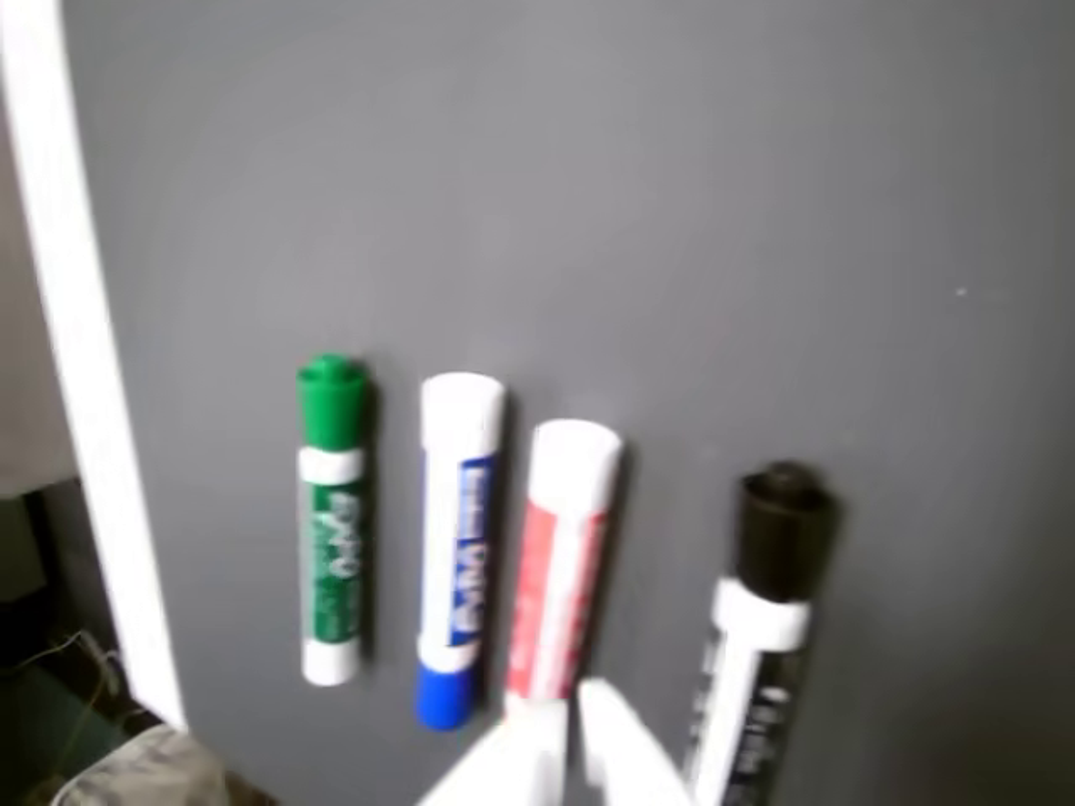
How much jaw opening does the green marker seen at (330, 382) require?
Answer: Probably around 2 centimetres.
Give me the range from the camera to the red marker seen at (576, 452).
Answer: 13 centimetres or so.
Find the distance between the blue marker seen at (461, 402) and the camera.
Answer: Somewhere near 15 centimetres.
how far is the blue marker seen at (461, 402) from the green marker seen at (330, 382) in real life
Answer: I'd say 5 centimetres.
